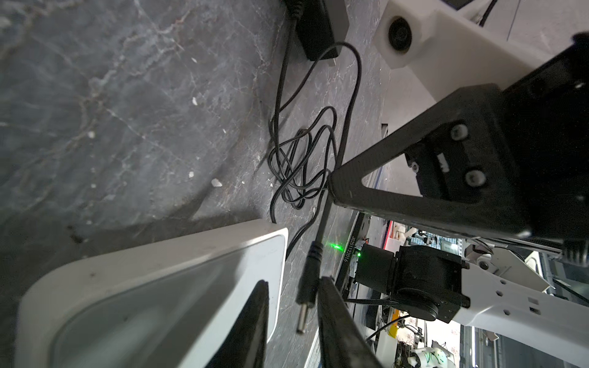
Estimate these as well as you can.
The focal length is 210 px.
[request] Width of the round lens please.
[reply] 1.4 centimetres.
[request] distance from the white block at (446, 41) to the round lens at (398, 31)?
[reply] 2.8 centimetres.
